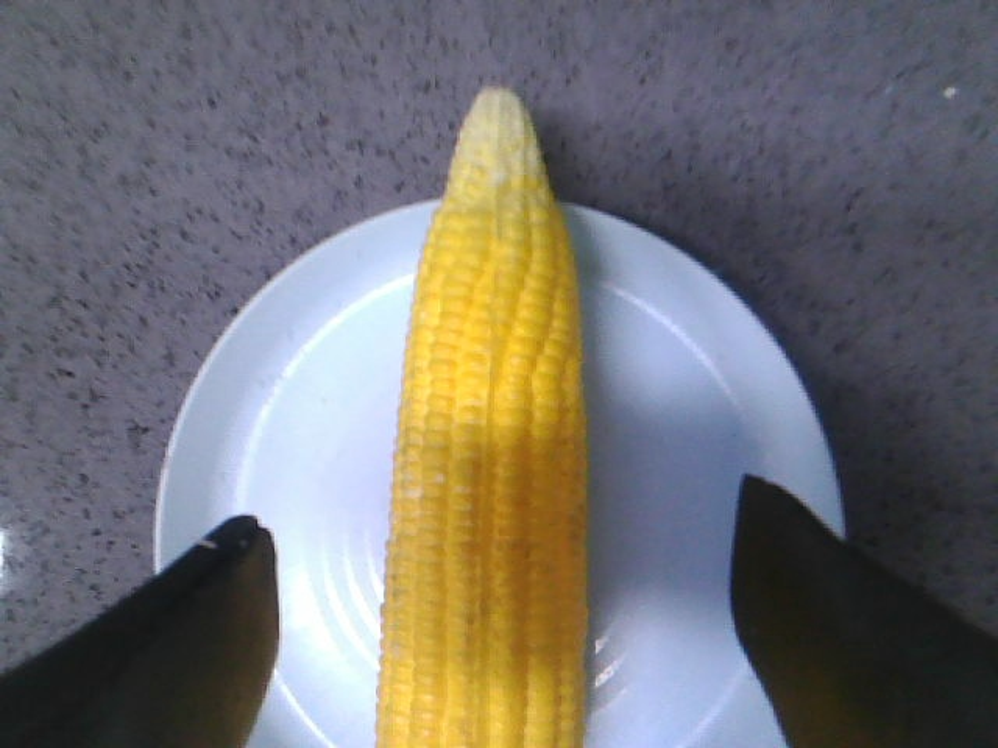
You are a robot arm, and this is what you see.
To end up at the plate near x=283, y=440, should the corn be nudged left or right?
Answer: Left.
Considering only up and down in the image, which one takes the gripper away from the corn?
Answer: Up.
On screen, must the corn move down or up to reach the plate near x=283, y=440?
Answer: Up.
